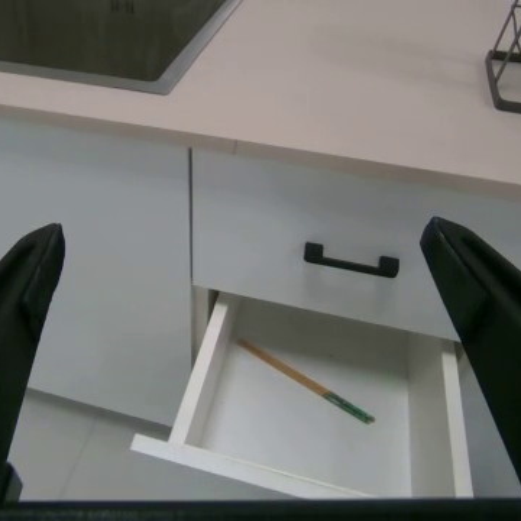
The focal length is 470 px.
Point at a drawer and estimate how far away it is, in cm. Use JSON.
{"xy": [264, 434], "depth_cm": 67.6}
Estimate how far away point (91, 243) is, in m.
0.619
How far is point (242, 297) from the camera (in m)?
0.750
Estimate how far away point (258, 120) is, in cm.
47.9
